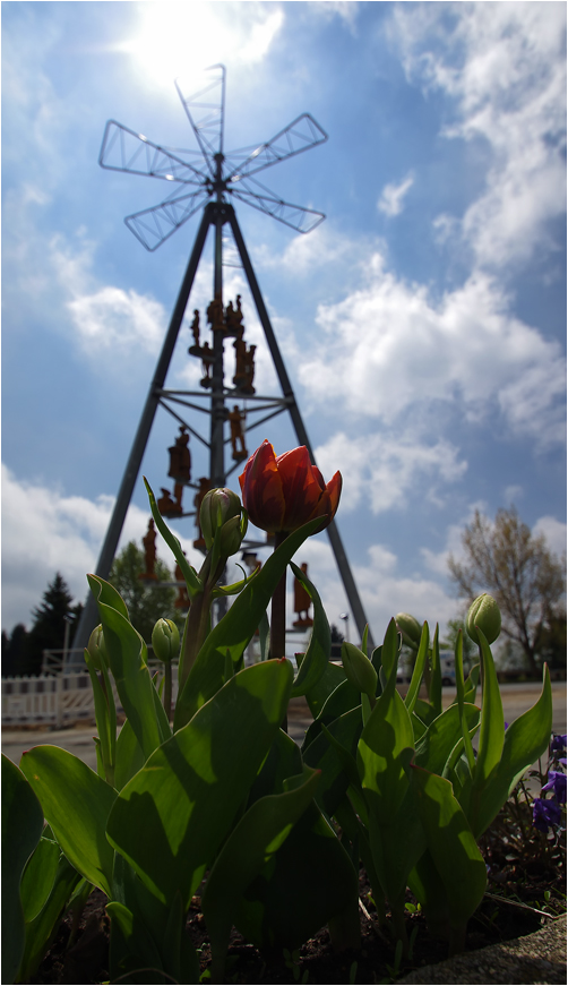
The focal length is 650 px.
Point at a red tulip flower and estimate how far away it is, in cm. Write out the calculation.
Location: (286, 490)
Endpoints: (239, 477), (337, 505)
Apparent span = √((337 − 239)² + (505 − 477)²) = 102 px
Actual span ≈ 6.9 cm
Distance = focal length × actual span / apparent span = 650 × 6.9 / 102 = 44.0 cm
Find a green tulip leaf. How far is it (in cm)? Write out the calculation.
Location: (198, 783)
Endpoints: (139, 876), (277, 661)
Apparent span = √((277 − 139)² + (876 − 661)²) = 255 px
Actual span ≈ 12.8 cm
Distance = focal length × actual span / apparent span = 650 × 12.8 / 255 = 32.6 cm
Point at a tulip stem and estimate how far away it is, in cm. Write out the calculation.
Location: (280, 615)
Endpoints: (280, 531), (284, 730)
Apparent span = √((284 − 280)² + (730 − 531)²) = 199 px
Actual span ≈ 13.8 cm
Distance = focal length × actual span / apparent span = 650 × 13.8 / 199 = 45.1 cm
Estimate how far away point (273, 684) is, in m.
0.325
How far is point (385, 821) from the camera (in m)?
0.387
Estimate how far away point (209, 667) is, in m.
0.389
